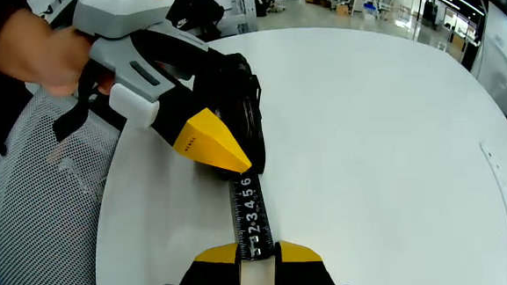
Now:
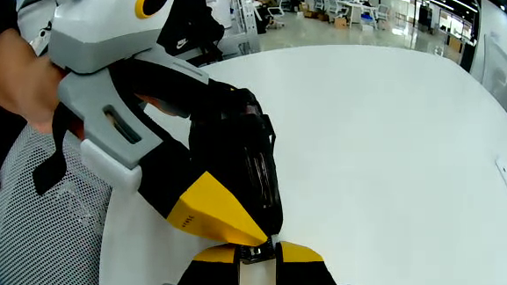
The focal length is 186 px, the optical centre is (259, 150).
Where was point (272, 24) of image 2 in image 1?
[273, 7]
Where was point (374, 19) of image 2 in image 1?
[377, 9]
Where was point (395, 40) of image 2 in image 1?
[397, 31]
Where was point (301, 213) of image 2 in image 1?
[285, 159]
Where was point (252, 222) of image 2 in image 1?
[239, 148]
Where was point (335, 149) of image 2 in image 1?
[318, 110]
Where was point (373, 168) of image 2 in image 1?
[352, 127]
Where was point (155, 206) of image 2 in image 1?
[164, 135]
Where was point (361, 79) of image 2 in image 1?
[350, 58]
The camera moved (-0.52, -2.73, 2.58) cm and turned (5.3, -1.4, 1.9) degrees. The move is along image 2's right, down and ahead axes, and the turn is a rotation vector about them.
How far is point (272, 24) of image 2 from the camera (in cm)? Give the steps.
Match in image 1: (273, 7)
Lens distortion: too large to triangulate
Depth ~ 333.3 cm
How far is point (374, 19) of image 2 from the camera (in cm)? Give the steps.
Match in image 1: (377, 9)
Lens distortion: too large to triangulate
Depth ~ 278.3 cm
